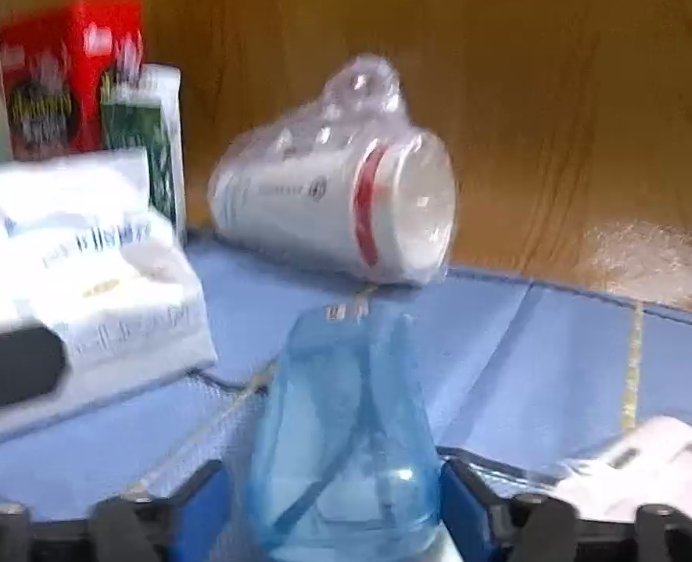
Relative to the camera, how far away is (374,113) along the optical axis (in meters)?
0.347

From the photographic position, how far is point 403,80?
0.379 meters

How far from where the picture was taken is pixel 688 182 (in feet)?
1.064

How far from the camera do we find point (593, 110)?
33.6 cm

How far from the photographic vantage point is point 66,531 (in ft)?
0.256

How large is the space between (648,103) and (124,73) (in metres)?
0.355

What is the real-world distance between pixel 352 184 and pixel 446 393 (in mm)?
132

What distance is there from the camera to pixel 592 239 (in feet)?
1.151

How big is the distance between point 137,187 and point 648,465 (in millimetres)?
235

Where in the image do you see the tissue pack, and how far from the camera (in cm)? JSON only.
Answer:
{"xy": [49, 284], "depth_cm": 21.0}

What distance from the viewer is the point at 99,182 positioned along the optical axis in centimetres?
24.3

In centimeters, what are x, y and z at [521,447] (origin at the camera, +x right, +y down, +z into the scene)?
(6.5, 6.0, 20.1)

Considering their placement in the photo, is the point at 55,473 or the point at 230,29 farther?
the point at 230,29

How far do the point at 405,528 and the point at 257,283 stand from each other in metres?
0.237

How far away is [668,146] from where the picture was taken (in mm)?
323

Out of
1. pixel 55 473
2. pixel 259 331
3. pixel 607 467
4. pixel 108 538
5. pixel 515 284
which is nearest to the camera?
pixel 108 538

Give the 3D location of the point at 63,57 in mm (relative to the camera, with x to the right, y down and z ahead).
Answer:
(-186, -153, 334)
